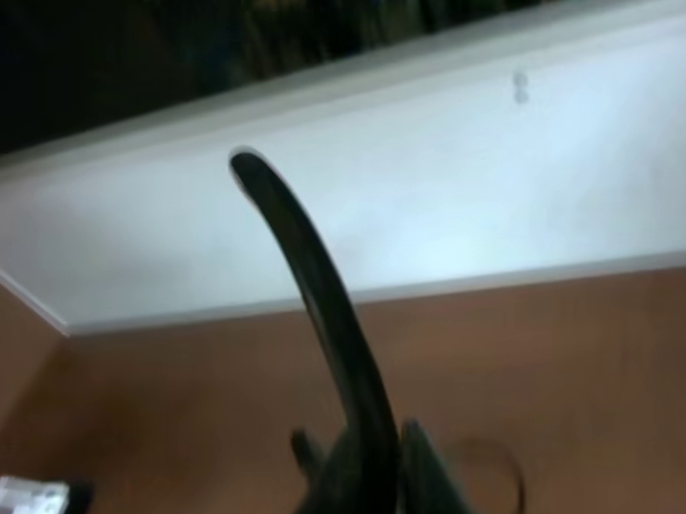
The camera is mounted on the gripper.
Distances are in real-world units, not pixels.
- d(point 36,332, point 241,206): 63.0 centimeters
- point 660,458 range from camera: 58.1 centimeters
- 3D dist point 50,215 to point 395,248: 60.3 centimeters
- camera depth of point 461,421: 71.3 centimeters
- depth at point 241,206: 84.8 centimeters
